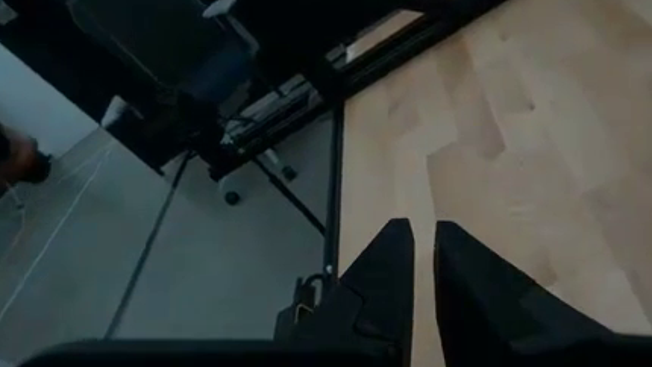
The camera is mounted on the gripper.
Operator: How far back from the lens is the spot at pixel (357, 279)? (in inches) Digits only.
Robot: 3.0
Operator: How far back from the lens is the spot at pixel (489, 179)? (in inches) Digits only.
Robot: 18.1
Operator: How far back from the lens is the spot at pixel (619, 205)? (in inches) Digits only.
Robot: 13.9
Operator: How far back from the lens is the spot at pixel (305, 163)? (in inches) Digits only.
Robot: 88.5
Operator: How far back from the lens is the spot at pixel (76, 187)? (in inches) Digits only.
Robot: 168.3
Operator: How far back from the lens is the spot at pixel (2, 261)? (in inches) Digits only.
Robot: 161.9
